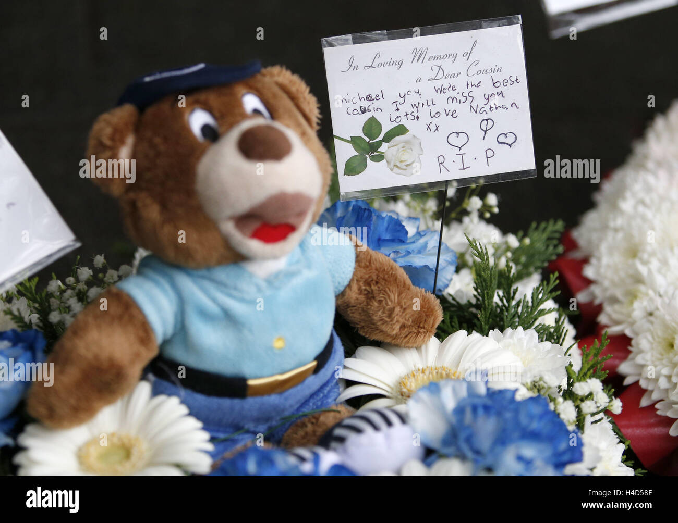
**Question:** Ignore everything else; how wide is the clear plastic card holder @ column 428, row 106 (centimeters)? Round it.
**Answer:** 11 centimeters

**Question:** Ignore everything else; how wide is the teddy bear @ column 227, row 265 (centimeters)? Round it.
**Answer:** 18 centimeters

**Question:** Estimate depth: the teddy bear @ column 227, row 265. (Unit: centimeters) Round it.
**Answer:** 45 centimeters

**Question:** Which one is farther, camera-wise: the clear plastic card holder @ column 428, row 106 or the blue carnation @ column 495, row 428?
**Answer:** the clear plastic card holder

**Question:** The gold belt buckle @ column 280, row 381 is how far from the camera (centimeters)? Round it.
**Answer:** 46 centimeters

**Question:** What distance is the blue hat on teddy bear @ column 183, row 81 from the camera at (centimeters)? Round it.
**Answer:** 43 centimeters

